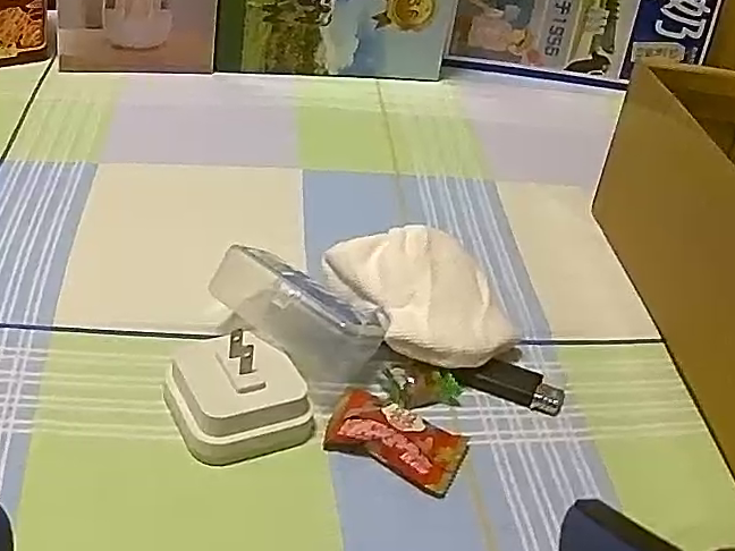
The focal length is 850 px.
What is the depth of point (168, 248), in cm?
52.6
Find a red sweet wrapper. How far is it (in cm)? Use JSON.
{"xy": [425, 454], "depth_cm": 40.9}
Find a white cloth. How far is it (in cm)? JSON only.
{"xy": [445, 315], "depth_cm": 45.1}
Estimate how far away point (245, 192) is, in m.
0.582
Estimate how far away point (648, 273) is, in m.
0.522
